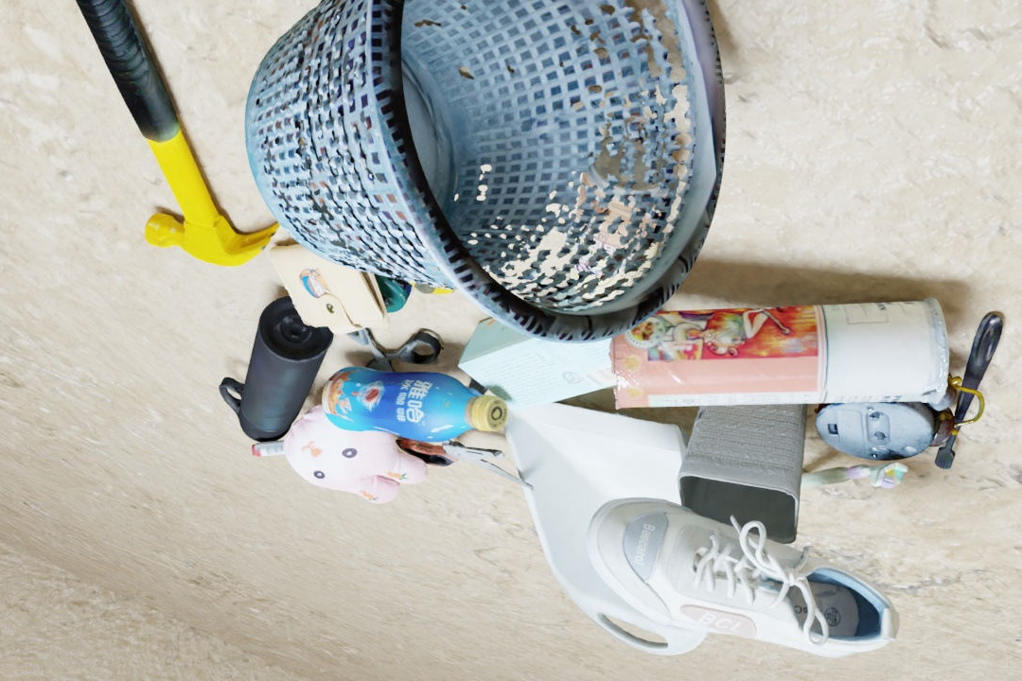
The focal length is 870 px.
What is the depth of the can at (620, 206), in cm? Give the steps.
Edges: (642, 138), (604, 303)
True span parallel to the image plane ≈ 11.2 cm
Apparent span = √((642 - 604)² + (303 - 138)²) = 169 px
Distance = focal length × true span / apparent span = 870 × 11.2 / 169 = 57.7 cm
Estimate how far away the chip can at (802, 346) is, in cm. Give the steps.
Edges: (613, 370), (948, 353)
True span parallel to the image plane ≈ 22.9 cm
Apparent span = √((948 - 613)² + (370 - 353)²) = 335 px
Distance = focal length × true span / apparent span = 870 × 22.9 / 335 = 59.5 cm
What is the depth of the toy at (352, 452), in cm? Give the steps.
Edges: (290, 427), (422, 481)
True span parallel to the image plane ≈ 15.7 cm
Apparent span = √((422 - 290)² + (481 - 427)²) = 143 px
Distance = focal length × true span / apparent span = 870 × 15.7 / 143 = 95.5 cm
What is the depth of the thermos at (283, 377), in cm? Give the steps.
Edges: (314, 327), (249, 437)
True span parallel to the image plane ≈ 13.2 cm
Apparent span = √((314 - 249)² + (437 - 327)²) = 128 px
Distance = focal length × true span / apparent span = 870 × 13.2 / 128 = 89.7 cm
